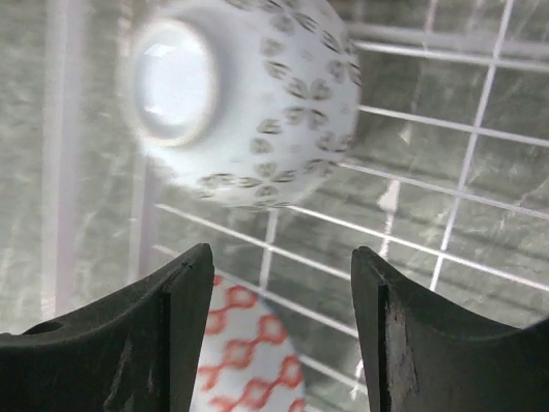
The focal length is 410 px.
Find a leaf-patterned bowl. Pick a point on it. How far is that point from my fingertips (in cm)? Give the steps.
Where the fingertips would meet: pixel (288, 251), depth ≈ 14.9 cm
Leaf-patterned bowl: pixel (241, 79), depth ≈ 15.0 cm
Forward = object depth − fingertip depth = 15.0 − 14.9 = 0.1 cm
Right of the fingertips ≈ -1.7 cm
Down from the fingertips ≈ -6.3 cm
Straight-line distance = √(forward² + right² + down²) = √(0.1² + (-1.7)² + (-6.3)²) = 6.5 cm
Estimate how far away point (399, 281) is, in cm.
10.4
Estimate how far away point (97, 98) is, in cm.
33.0
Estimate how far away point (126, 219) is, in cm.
33.3
